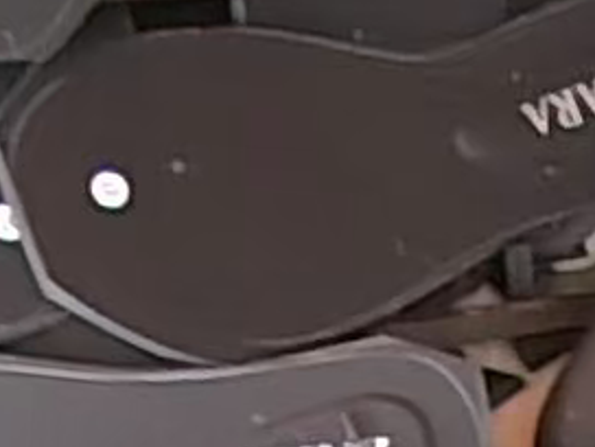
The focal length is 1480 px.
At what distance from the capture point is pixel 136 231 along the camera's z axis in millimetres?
449

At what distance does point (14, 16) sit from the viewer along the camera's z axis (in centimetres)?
43.8

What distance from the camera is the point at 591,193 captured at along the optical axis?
52.0 cm

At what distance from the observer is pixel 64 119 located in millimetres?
446

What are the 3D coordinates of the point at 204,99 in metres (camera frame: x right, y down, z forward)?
(-0.029, -0.038, 0.466)

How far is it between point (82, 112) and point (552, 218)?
170 millimetres

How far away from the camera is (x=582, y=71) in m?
0.520

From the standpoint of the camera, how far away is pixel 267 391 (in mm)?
449

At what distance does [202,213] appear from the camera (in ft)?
1.503

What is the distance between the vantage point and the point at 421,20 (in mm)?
510

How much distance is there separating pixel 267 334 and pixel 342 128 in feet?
0.248

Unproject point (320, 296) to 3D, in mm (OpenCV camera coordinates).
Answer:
(7, 23, 470)

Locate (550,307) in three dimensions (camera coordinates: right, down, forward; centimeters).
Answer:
(9.0, 3.0, 52.1)

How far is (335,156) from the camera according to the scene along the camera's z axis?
0.484 meters
